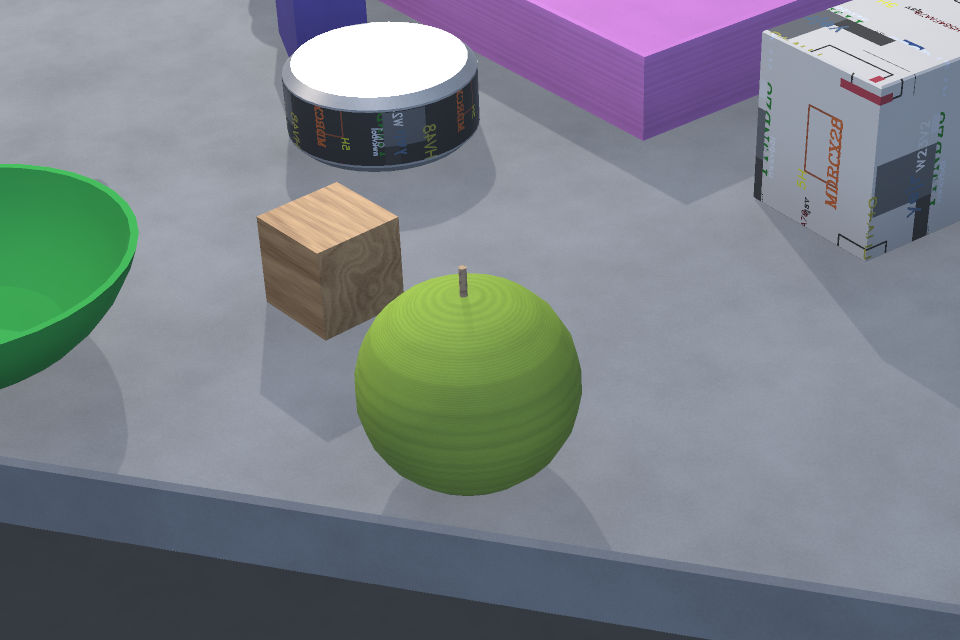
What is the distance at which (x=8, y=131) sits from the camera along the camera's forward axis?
81.1 centimetres

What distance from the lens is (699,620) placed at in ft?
1.832

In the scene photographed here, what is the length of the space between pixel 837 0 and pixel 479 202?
206mm

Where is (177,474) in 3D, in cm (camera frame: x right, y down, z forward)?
(-10.0, 5.1, 59.6)

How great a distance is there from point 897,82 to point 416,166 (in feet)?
0.699

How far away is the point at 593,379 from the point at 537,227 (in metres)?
0.108

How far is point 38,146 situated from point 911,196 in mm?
378

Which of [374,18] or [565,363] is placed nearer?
[565,363]

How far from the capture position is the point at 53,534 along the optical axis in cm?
196.1

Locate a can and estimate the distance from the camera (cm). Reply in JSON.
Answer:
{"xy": [381, 96], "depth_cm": 74.8}

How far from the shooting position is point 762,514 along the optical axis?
567mm

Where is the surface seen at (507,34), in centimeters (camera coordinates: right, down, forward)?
(1.3, -13.3, 83.7)

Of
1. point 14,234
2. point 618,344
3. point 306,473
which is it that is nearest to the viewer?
point 306,473

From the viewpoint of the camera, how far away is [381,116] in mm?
748

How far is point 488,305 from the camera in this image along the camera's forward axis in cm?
55.3

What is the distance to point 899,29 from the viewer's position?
691mm

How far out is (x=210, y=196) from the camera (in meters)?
0.754
